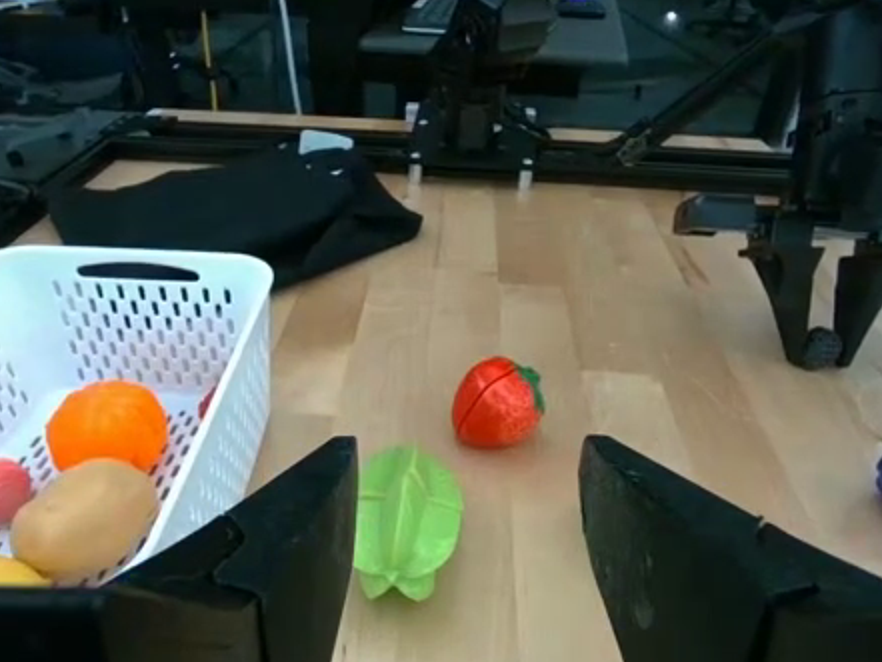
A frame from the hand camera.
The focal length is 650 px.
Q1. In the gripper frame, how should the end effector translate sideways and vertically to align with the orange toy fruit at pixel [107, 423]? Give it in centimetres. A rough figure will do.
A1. 15 left, then 7 down

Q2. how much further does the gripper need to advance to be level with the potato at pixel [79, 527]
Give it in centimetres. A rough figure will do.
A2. 11

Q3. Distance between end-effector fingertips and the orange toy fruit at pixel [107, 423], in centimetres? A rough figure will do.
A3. 23

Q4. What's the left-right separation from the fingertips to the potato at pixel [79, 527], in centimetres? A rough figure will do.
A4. 13 left

